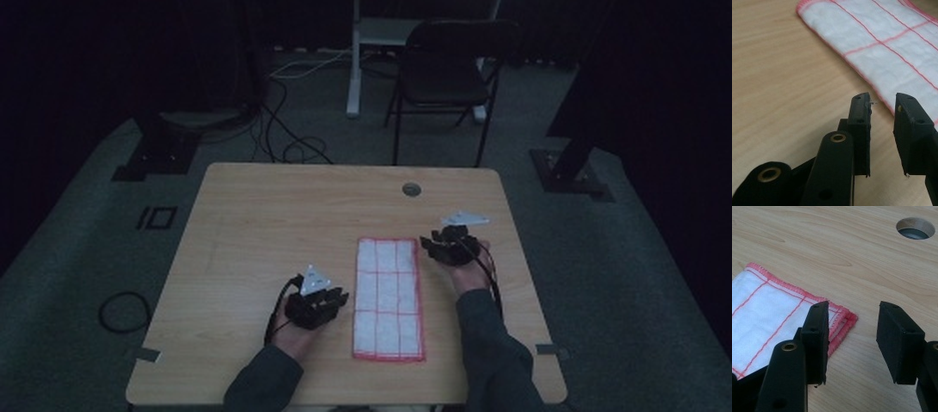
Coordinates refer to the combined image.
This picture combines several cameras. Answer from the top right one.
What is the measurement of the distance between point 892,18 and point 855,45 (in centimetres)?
7.3

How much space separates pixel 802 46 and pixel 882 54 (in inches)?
3.03

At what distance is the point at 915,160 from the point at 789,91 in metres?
0.112

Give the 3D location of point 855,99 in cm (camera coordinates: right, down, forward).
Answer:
(1.1, -0.2, 9.7)

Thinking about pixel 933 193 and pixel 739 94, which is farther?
pixel 739 94

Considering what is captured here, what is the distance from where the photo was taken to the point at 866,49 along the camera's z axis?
6.99 inches

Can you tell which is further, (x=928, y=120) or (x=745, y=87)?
(x=745, y=87)

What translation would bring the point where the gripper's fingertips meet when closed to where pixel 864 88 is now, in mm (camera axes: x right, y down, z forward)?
(-2, -20, 48)

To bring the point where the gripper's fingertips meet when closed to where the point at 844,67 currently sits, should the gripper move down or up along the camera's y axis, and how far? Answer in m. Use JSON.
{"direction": "up", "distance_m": 0.040}

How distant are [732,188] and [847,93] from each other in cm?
9.7

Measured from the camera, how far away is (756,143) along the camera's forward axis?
132 millimetres

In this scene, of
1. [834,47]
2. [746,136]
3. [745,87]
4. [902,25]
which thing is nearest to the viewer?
[746,136]

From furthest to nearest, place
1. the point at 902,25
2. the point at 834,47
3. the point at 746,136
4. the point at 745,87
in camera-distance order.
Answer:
the point at 902,25, the point at 834,47, the point at 745,87, the point at 746,136

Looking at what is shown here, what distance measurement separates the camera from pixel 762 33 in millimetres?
194

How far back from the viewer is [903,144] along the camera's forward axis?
82 millimetres

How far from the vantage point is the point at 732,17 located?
20.6cm

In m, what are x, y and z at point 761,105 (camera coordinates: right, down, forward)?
(-0.053, 0.002, 0.148)

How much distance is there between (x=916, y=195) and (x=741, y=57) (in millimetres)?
176

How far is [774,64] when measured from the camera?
17.1cm

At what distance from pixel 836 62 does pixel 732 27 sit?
10.7cm

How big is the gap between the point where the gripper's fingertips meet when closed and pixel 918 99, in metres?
0.061

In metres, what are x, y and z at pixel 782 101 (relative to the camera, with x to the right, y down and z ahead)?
(-0.039, -0.001, 0.150)

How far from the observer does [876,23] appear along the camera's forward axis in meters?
0.208

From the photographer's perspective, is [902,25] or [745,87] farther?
[902,25]

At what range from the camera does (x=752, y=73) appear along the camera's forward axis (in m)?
0.165

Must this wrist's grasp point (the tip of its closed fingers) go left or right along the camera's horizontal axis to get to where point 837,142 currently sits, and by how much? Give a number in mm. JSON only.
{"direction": "left", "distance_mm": 27}

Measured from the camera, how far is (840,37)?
19.0cm
